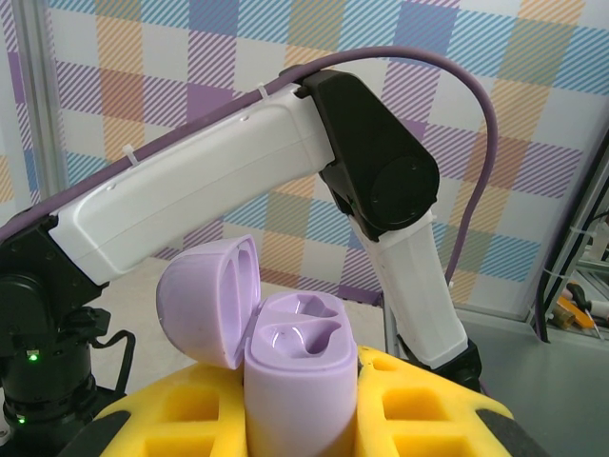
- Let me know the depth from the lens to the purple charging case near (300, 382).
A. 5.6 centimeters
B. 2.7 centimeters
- A
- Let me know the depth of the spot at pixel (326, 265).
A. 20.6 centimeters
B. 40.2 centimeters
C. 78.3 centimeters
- C
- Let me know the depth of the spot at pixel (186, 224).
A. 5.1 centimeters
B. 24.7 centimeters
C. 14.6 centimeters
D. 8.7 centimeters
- B
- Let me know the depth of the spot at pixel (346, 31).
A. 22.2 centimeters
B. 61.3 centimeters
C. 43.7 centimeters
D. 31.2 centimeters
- B
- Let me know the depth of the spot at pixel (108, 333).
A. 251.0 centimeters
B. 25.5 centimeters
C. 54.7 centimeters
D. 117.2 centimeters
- C
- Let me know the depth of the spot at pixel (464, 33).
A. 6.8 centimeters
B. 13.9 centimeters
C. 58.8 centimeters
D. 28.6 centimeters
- C
